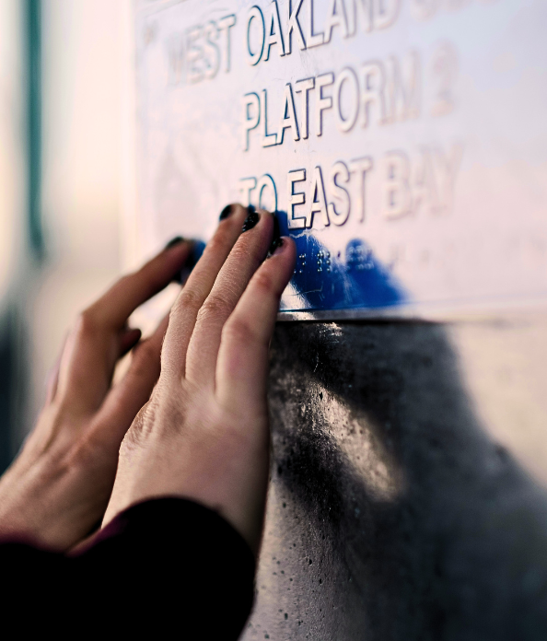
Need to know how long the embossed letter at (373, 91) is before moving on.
2.8 cm.
